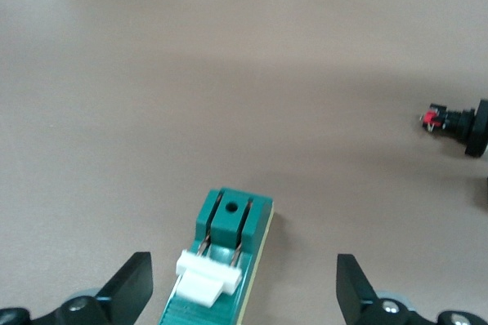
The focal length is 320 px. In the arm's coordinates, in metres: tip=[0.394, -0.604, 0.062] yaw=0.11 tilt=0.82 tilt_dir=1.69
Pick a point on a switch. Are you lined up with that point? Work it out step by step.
Switch: at (200, 281)
Where the gripper would land if lowered vertically: (250, 309)
Error right in the image ≈ -0.027 m
Error up in the image ≈ 0.003 m
Image right, in the arm's axes = (cos(yaw), sin(yaw)) = (cos(0.11), sin(0.11)) = (0.994, 0.110)
Image up, in the arm's axes = (-sin(yaw), cos(yaw)) = (-0.110, 0.994)
Move = error right * image right + error up * image up = -0.027 * (0.994, 0.110) + 0.003 * (-0.110, 0.994) = (-0.027, 0.000) m
Goal = tip + move = (0.394, -0.604) + (-0.027, 0.000) = (0.367, -0.604) m
Length of the move = sqrt((-0.027)^2 + 0.000^2) = 0.027 m
Lined up (within 0.02 m)? 0.027 >= 0.02, so no
